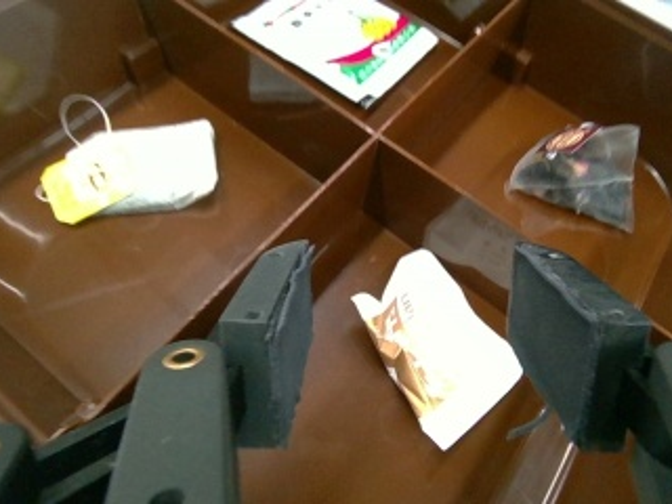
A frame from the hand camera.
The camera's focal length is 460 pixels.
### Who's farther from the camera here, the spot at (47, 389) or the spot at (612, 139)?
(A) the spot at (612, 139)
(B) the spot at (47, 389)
(A) the spot at (612, 139)

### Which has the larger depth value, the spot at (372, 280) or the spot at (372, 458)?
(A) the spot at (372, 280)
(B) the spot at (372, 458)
(A) the spot at (372, 280)

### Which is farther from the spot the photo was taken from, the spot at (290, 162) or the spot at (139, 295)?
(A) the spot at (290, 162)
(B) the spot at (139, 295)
(A) the spot at (290, 162)

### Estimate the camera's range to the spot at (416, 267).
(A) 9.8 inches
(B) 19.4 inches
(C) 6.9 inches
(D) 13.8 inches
(C) 6.9 inches

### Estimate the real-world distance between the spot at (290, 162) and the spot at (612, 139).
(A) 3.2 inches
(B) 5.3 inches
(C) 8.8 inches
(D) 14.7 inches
(B) 5.3 inches

